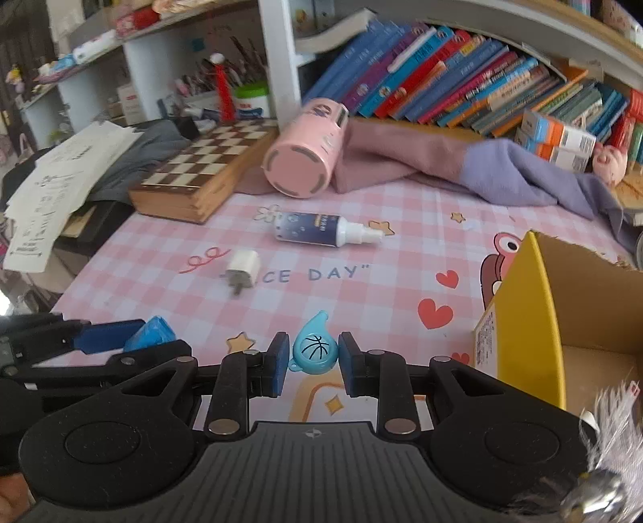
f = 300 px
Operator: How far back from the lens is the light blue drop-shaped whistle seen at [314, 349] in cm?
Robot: About 13.3cm.
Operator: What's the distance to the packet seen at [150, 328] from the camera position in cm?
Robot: About 15.6cm.
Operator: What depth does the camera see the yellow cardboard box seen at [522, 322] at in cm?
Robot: About 14.1cm.
